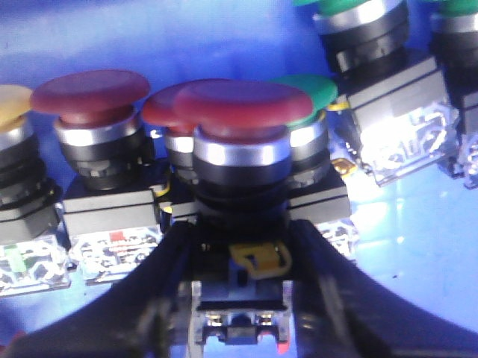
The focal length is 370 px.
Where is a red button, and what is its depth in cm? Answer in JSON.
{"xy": [243, 104], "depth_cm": 9.0}
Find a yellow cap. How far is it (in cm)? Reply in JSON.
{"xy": [9, 104], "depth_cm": 11.9}
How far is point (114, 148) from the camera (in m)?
0.125
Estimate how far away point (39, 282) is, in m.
0.143
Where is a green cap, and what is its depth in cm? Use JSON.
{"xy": [317, 89], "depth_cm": 12.5}
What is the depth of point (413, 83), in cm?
12.7
